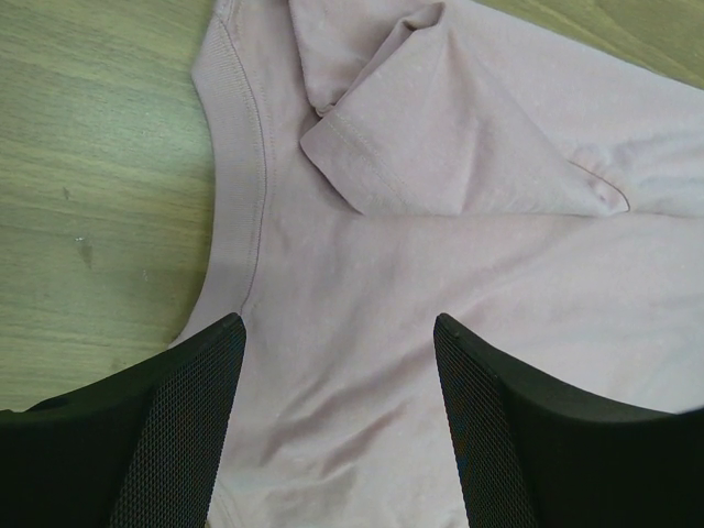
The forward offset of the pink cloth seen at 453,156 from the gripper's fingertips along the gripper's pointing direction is 11 cm.
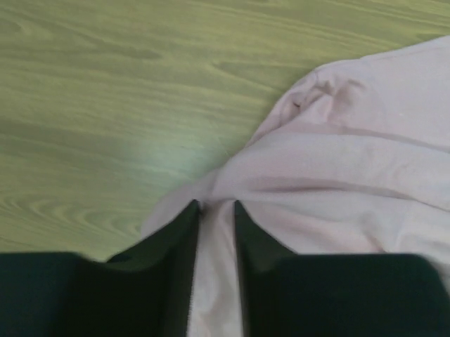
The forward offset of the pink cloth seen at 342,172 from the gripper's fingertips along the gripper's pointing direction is 8 cm.
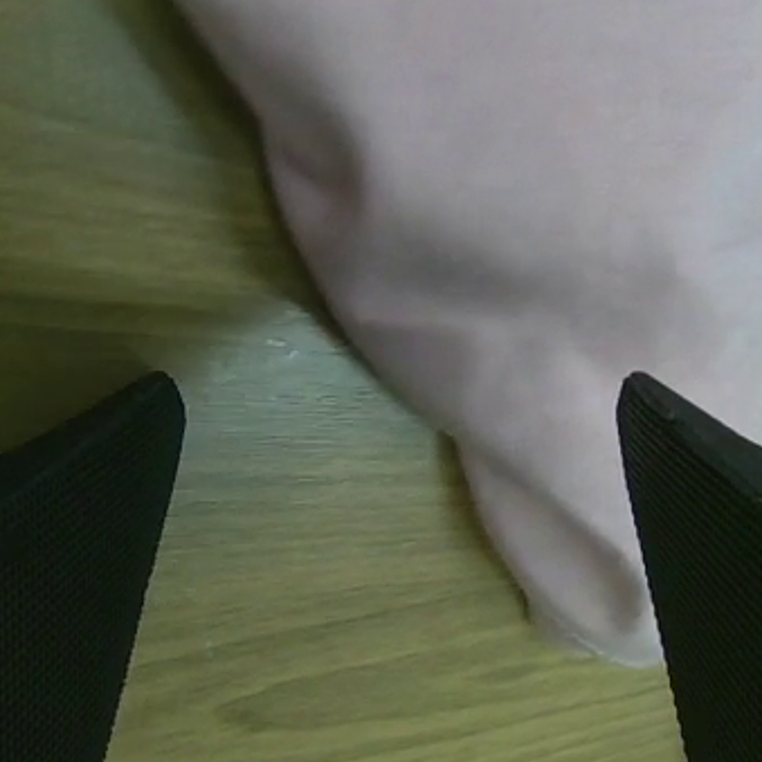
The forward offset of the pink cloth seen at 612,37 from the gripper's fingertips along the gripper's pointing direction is 5 cm.
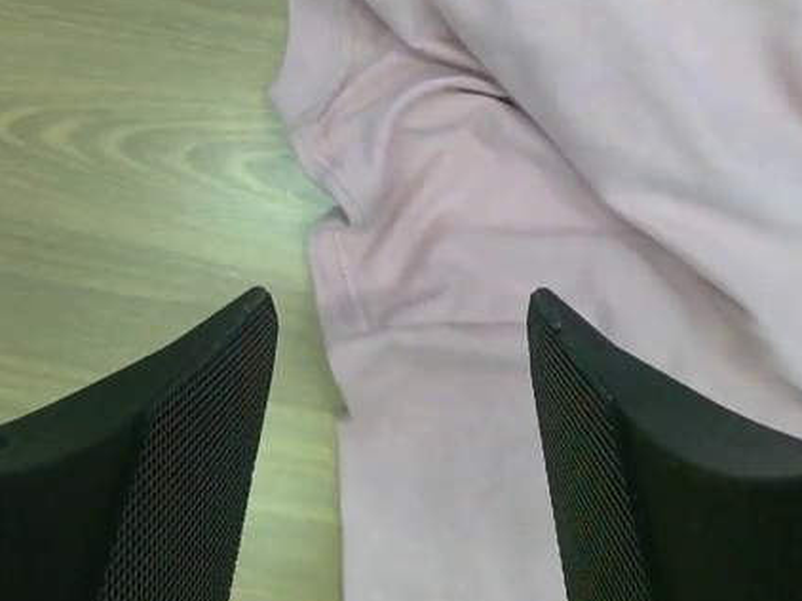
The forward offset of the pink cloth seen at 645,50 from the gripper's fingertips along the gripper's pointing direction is 16 cm.
